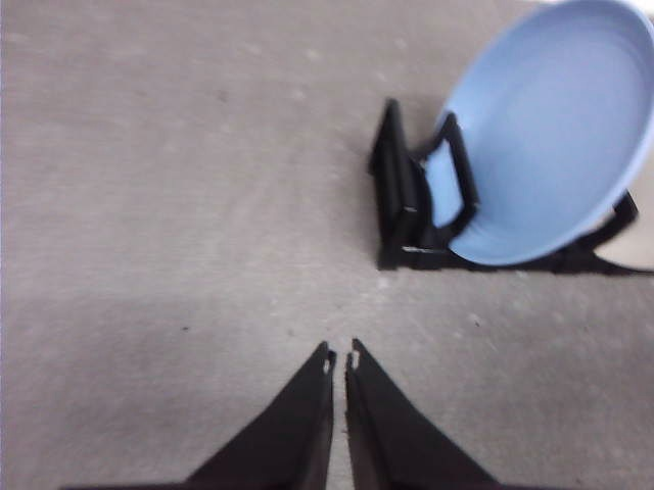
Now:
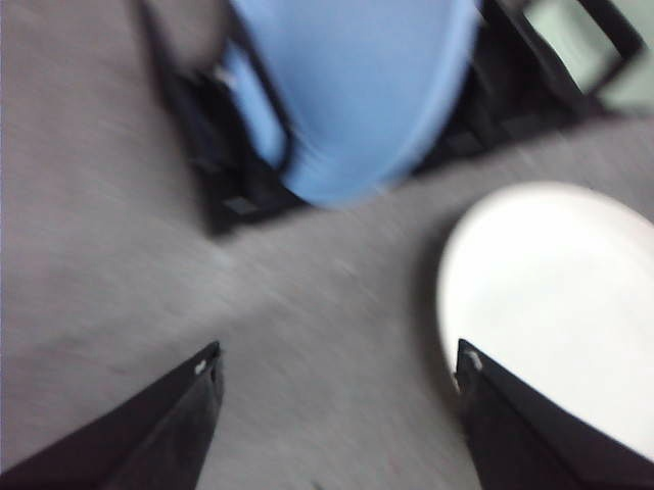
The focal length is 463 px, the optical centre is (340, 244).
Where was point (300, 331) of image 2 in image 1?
[428, 353]
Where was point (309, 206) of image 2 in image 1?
[456, 266]
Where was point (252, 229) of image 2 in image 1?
[410, 268]
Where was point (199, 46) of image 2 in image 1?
[403, 137]
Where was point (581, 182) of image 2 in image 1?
out of view
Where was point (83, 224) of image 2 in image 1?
[297, 231]
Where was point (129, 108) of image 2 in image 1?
[345, 167]
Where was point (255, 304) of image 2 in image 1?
[398, 322]
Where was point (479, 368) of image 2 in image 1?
on the gripper
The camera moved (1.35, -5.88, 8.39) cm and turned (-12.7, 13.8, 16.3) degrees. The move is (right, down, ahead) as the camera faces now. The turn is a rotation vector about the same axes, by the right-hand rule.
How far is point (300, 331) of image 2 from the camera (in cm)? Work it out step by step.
Match in image 1: (428, 353)
Lens distortion: small
Without the rotation = (428, 353) rotated by (12.7, -13.8, -16.3) degrees = (327, 236)
Disparity in y = 236 - 331 = -95 px
Pixels from centre = 236 - 244 = -8 px
Depth = (focal length × move down - pixels from centre × move ahead) / disparity = (463 × (-5.88) - (-8) × 8.39) / (-95) = (-2722.44 - (-67.12)) / (-95) = -2655.32 / (-95) = 28.0 cm
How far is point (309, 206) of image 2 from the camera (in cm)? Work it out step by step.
Match in image 1: (456, 266)
Lens distortion: small
Without the rotation = (456, 266) rotated by (12.7, -13.8, -16.3) degrees = (331, 147)
Disparity in y = 147 - 206 = -59 px
Pixels from centre = 147 - 244 = -97 px
Depth = (focal length × move down - pixels from centre × move ahead) / disparity = (463 × (-5.88) - (-97) × 8.39) / (-59) = (-2722.44 - (-813.83)) / (-59) = -1908.61 / (-59) = 32.3 cm
